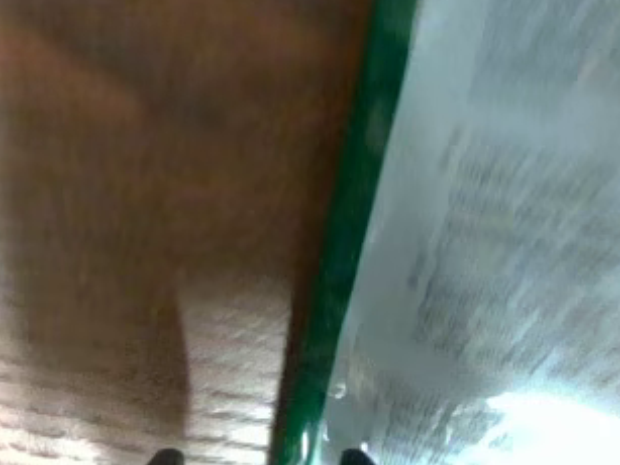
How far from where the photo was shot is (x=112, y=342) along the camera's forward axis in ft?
0.312

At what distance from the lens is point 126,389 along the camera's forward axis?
0.319 feet

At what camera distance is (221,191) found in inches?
3.58

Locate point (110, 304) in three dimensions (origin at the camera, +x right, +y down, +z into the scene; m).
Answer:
(-0.029, 0.010, 0.093)

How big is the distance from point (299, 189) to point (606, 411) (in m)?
0.061

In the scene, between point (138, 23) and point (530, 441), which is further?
point (530, 441)

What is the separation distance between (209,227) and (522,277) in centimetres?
4.6

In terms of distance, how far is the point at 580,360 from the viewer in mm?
102

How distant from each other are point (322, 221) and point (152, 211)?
0.94 inches

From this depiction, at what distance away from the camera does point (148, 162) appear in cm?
8.9

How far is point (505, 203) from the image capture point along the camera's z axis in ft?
0.310

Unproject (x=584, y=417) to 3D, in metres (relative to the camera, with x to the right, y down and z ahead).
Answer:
(0.043, 0.029, 0.106)

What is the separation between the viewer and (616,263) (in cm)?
9.8

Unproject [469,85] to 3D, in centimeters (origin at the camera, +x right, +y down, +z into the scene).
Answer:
(2.1, -2.0, 9.0)

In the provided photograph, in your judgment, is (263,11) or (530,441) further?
(530,441)

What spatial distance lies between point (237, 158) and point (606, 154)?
0.051 m

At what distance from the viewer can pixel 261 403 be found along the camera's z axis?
0.100m

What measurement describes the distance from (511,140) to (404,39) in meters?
0.020

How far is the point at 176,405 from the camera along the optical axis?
9.9cm
